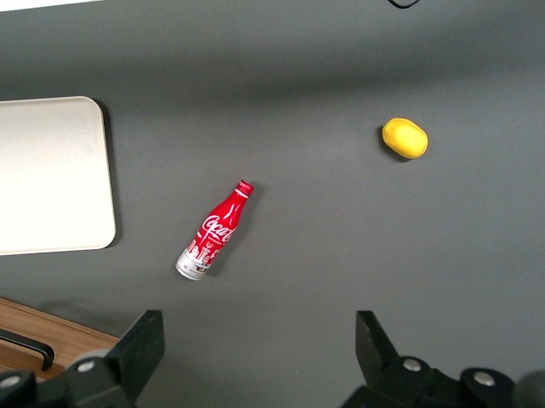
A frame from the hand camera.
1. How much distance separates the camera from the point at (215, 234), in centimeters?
Estimated at 54.5 cm.
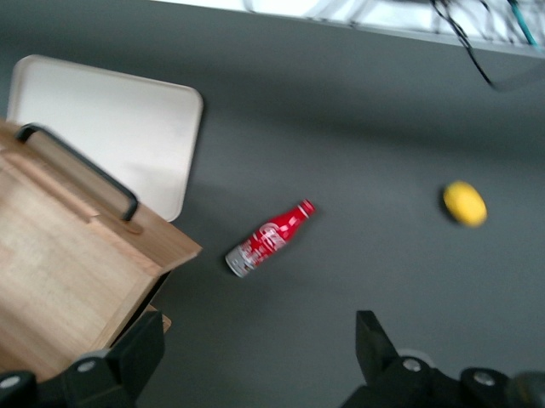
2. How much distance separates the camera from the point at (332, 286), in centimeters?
Estimated at 63.5 cm.
